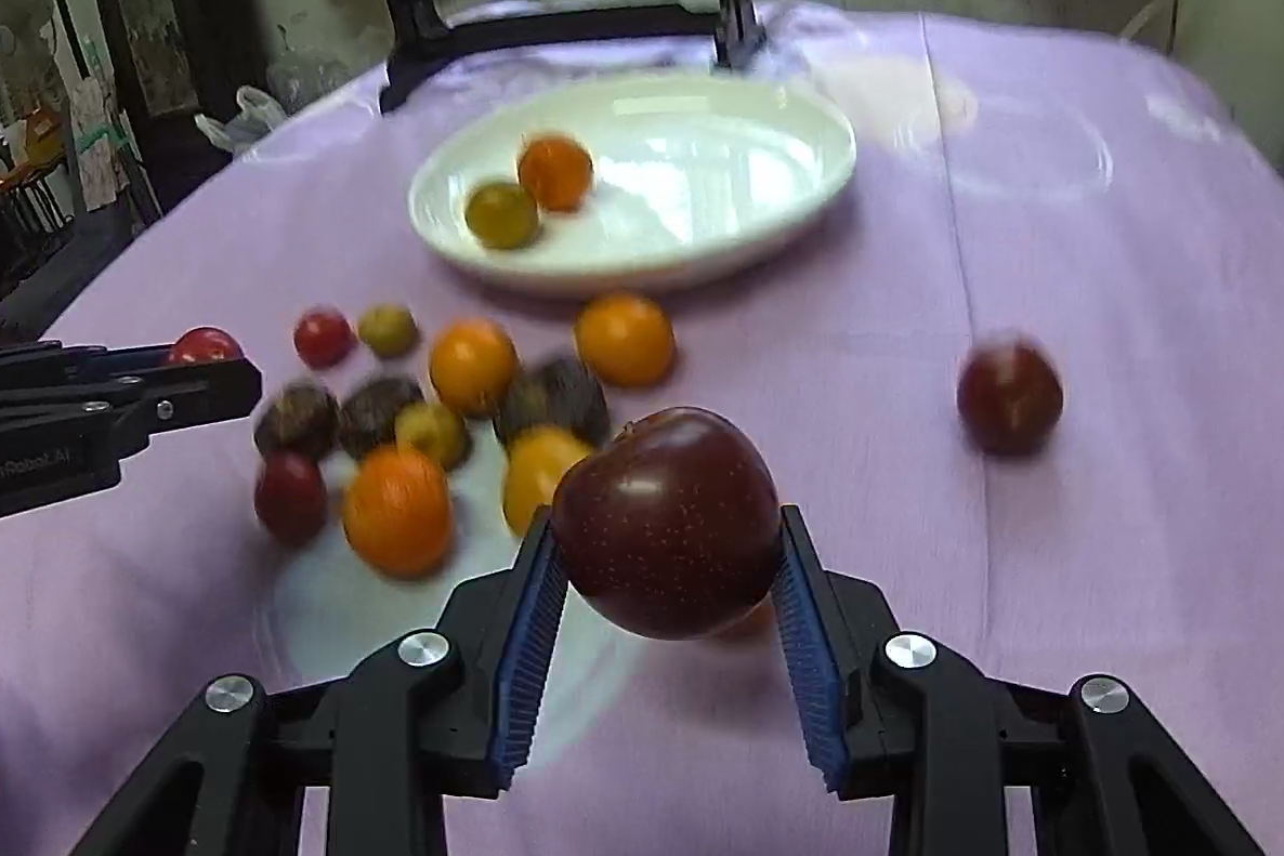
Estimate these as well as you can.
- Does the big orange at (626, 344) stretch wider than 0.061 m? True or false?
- False
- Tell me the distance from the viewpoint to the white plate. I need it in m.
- About 0.393 m
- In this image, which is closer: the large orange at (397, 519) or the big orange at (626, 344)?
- The large orange
